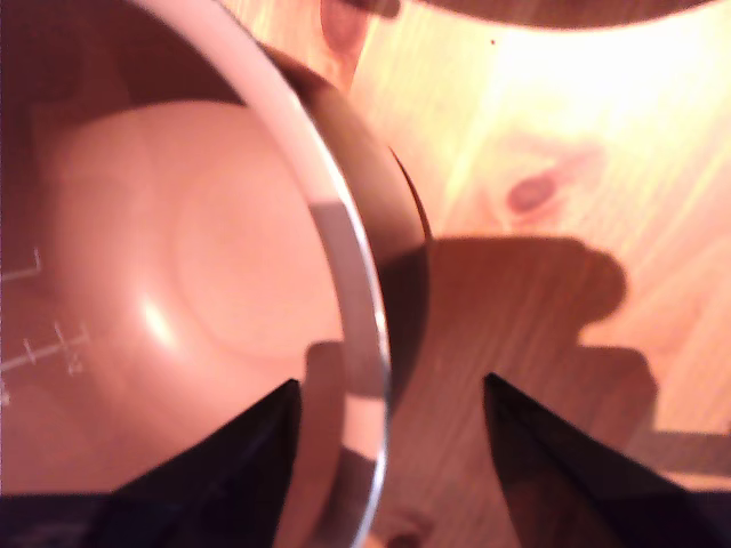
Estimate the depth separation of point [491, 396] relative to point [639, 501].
0.053 meters
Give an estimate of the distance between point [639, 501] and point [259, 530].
0.069 meters
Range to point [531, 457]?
0.099 meters
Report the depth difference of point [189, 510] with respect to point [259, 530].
-0.027 meters
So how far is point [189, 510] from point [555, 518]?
0.061 meters
